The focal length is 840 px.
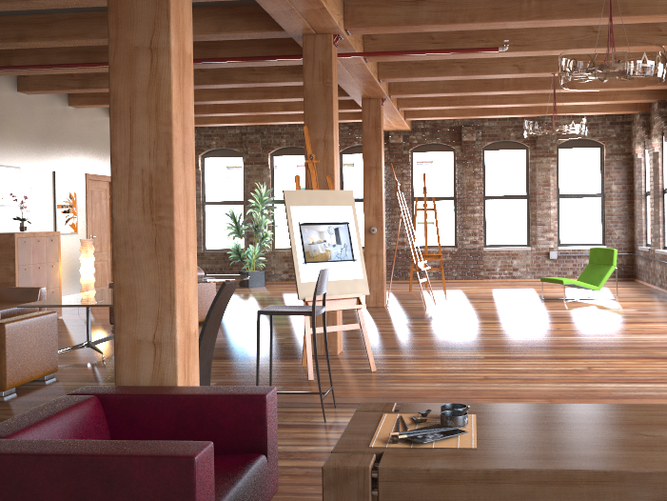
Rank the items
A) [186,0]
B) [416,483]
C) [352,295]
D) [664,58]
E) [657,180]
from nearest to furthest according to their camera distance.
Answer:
[416,483]
[186,0]
[664,58]
[352,295]
[657,180]

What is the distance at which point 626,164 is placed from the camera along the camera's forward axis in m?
16.4

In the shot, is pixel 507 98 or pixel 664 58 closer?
pixel 664 58

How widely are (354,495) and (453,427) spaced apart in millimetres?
558

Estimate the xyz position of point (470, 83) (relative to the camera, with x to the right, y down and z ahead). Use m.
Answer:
(2.00, -2.43, 12.13)

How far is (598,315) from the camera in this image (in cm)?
1078

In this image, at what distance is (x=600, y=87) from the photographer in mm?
6727

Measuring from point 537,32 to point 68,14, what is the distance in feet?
16.1

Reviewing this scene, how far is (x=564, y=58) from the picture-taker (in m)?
6.25

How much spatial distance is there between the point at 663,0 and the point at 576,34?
62.4 inches

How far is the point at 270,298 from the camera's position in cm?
1430

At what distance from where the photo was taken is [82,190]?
1359cm

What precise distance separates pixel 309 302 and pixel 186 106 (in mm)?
3393

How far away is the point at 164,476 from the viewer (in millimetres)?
2604

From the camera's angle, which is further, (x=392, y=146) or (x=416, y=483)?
(x=392, y=146)

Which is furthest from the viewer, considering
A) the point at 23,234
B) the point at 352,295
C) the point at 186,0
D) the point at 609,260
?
the point at 609,260

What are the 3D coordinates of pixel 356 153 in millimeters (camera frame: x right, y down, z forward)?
(479, -2011, 17487)

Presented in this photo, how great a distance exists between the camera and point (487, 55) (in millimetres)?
9371

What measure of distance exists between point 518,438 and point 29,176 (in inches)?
414

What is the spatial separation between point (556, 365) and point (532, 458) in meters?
4.89

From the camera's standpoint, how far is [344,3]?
7979 mm

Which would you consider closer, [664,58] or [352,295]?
[664,58]

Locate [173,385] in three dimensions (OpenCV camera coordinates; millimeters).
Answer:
(-698, 589, 3764)
